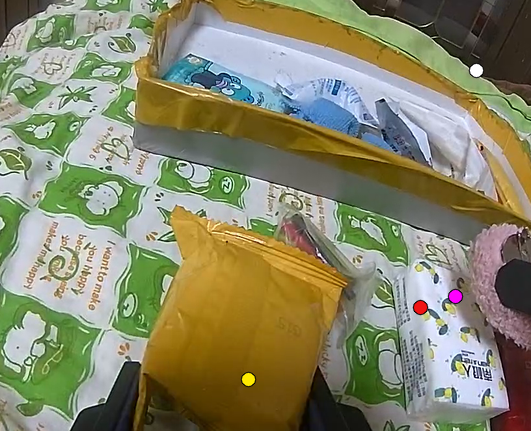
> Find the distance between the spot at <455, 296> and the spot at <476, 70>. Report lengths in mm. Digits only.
1091
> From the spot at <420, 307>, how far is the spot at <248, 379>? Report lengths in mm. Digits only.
102
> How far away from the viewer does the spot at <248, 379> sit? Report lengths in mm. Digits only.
94
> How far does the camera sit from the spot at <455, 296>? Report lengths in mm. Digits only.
174
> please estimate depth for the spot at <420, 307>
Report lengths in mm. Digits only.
164
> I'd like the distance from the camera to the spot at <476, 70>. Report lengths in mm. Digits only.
1002
